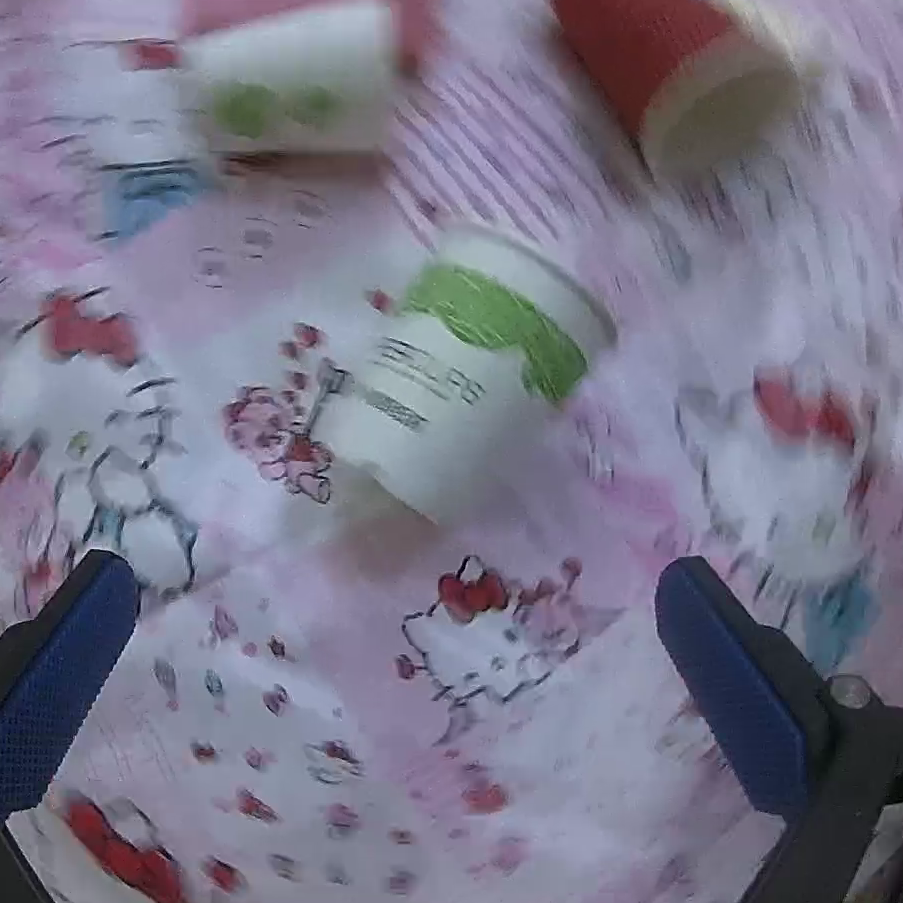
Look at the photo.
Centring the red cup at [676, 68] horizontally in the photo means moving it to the left.
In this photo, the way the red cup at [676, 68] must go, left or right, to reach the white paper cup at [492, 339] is left.
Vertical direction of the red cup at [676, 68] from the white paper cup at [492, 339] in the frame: up
